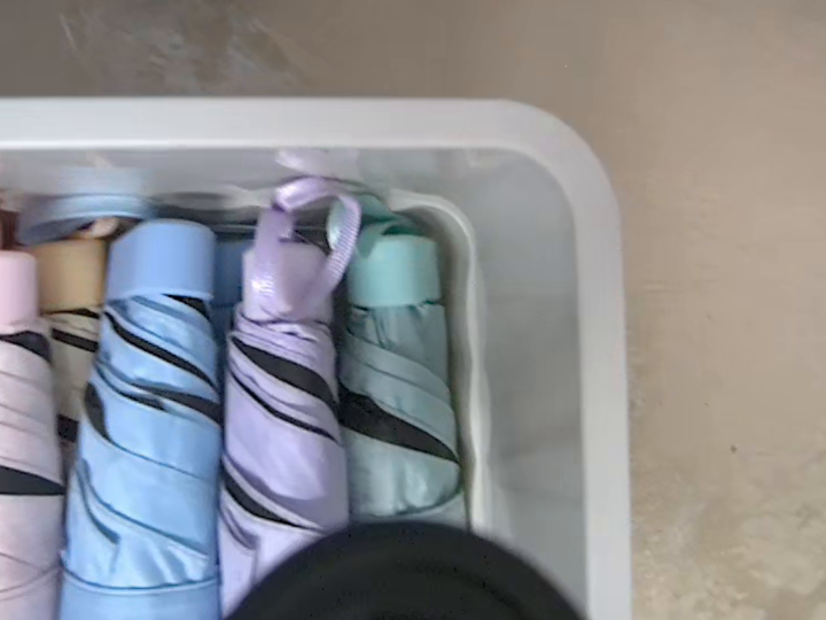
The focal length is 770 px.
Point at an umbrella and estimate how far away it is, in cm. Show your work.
Pixel: (140, 594)
Edges: (69, 506), (212, 518)
Apparent span = sqrt((212 - 69)^2 + (518 - 506)^2) = 144 px
Actual span ≈ 4.4 cm
Depth = focal length * actual span / apparent span = 770 * 4.4 / 144 = 23.5 cm
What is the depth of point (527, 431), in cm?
24.1
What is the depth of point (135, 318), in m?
0.25
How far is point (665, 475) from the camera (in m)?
0.34
